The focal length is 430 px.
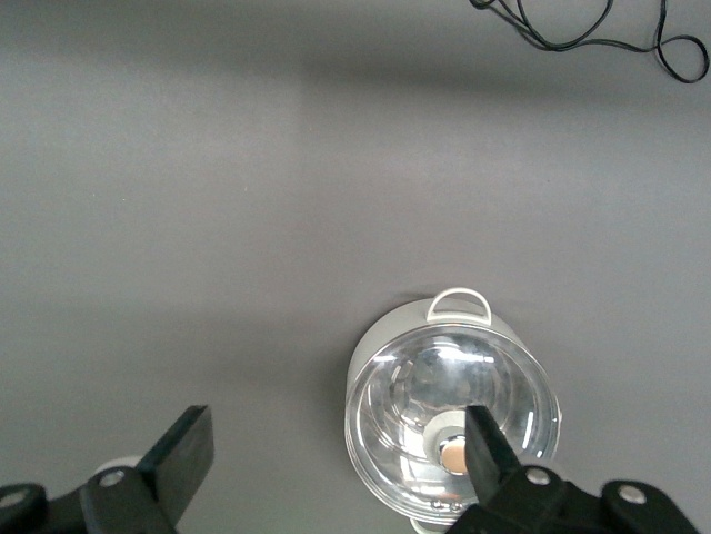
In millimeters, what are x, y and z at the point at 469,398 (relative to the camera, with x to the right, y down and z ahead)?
(151, 178, 588)

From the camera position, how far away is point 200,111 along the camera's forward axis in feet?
1.861

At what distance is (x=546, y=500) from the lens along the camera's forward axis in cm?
9.6

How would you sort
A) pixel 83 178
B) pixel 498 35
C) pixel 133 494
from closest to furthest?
1. pixel 133 494
2. pixel 498 35
3. pixel 83 178

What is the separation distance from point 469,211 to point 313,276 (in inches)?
8.97

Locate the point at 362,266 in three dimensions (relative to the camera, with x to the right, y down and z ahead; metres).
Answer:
(0.005, -0.003, 0.590)

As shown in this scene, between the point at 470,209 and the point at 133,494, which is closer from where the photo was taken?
the point at 133,494

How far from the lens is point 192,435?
0.442 feet

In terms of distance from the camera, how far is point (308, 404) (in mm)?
622

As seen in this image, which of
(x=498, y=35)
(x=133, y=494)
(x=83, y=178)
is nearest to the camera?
(x=133, y=494)

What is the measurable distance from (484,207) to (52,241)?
601mm

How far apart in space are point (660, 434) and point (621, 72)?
0.503 meters

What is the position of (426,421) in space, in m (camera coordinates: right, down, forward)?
(0.093, 0.211, 0.595)

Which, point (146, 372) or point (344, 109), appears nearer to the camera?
point (344, 109)

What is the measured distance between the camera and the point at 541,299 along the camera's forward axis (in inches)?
23.21

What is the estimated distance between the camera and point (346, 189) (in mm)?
576

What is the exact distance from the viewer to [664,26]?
536 mm

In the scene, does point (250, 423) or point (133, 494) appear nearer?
point (133, 494)

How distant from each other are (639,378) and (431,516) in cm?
36.0

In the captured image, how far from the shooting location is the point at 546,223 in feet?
1.885

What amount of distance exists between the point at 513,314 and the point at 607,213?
182 mm

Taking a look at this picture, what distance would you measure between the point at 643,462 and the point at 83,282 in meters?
0.847

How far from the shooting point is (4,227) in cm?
59.8
